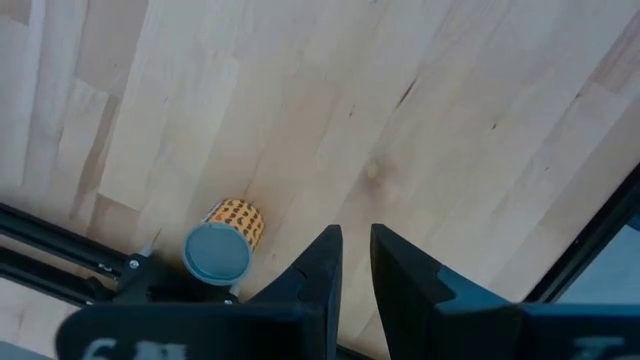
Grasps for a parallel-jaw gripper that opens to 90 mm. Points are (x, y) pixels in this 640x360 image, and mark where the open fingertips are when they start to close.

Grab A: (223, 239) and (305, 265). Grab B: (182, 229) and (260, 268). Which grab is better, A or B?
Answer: B

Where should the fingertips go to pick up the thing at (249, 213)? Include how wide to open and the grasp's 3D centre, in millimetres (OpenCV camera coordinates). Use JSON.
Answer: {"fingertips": [[190, 214], [265, 259]], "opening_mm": 86, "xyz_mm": [-93, 53, 322]}

